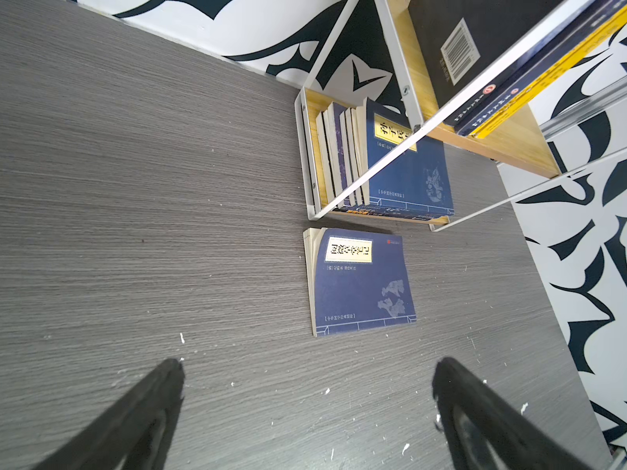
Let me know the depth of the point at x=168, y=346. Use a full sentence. The camera sees the point at x=168, y=346 at a depth of 25 cm.
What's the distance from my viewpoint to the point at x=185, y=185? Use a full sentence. Looking through the camera, the point at x=185, y=185 is about 31 cm away.
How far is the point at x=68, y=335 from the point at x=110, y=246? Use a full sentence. The real-world distance between the point at x=68, y=335 and the point at x=110, y=246 is approximately 8 cm.
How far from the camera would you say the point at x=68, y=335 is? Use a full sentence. The distance from the camera to the point at x=68, y=335 is 22 cm.
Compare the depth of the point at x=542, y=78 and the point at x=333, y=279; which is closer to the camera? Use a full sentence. Looking at the point at x=542, y=78 and the point at x=333, y=279, what sits nearer the lens is the point at x=542, y=78.
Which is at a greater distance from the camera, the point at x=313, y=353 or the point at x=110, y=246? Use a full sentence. Depth comparison of the point at x=313, y=353 and the point at x=110, y=246: the farther is the point at x=313, y=353.
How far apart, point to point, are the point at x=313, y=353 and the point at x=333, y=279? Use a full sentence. The estimated distance from the point at x=333, y=279 to the point at x=313, y=353 is 9 cm.
